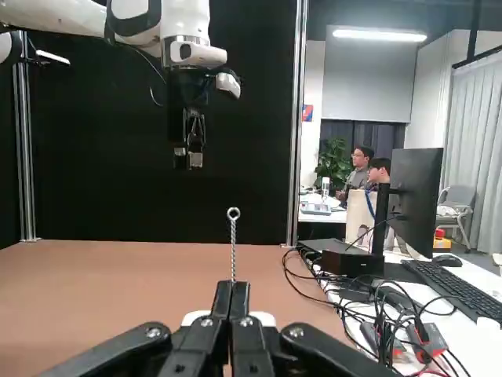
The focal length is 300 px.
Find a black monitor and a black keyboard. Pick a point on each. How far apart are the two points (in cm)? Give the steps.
Black monitor: pixel (406, 203), depth ≈ 103.6 cm
Black keyboard: pixel (478, 304), depth ≈ 84.2 cm
Offset in the image plane ≈ 29.1 cm
Depth offset = 103.6 − 84.2 = 19.4 cm
Total distance = √(offset in the image plane² + depth offset²) = √(29.1² + 19.4²) = 35.0 cm
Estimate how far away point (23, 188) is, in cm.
126.1
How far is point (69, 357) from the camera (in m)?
0.586
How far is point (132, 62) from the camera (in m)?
1.248
